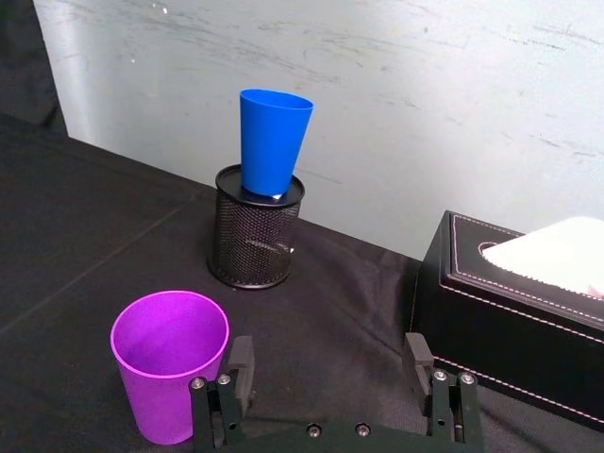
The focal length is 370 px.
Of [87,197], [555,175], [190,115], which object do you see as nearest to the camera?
[87,197]

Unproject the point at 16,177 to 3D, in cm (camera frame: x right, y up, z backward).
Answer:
(-35.6, 6.2, -46.0)

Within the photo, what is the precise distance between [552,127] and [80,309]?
68.2 cm

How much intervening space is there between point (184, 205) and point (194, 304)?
0.273m

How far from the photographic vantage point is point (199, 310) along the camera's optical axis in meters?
0.233

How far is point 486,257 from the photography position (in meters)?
0.323

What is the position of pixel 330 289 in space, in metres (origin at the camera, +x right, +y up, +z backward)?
(0.031, -0.065, -0.391)

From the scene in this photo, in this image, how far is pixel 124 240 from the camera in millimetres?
396

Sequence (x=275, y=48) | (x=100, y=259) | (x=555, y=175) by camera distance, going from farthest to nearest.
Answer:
(x=275, y=48), (x=555, y=175), (x=100, y=259)

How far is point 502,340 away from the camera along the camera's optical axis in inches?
11.40

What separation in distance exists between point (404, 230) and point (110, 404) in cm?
62.0

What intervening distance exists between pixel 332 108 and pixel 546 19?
346 millimetres

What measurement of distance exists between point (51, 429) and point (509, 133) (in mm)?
685

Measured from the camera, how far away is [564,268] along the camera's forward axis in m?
0.302

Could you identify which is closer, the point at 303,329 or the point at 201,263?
the point at 303,329

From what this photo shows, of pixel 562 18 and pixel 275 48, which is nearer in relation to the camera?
pixel 562 18

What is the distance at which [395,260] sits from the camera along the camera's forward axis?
0.459 meters

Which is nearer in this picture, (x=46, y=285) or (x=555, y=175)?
(x=46, y=285)

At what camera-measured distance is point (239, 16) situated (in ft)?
2.258

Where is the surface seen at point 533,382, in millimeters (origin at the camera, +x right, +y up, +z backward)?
(188, -126, -298)

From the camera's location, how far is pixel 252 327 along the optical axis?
1.073ft

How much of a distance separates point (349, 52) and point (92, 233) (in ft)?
1.650

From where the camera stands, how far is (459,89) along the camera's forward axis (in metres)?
0.607
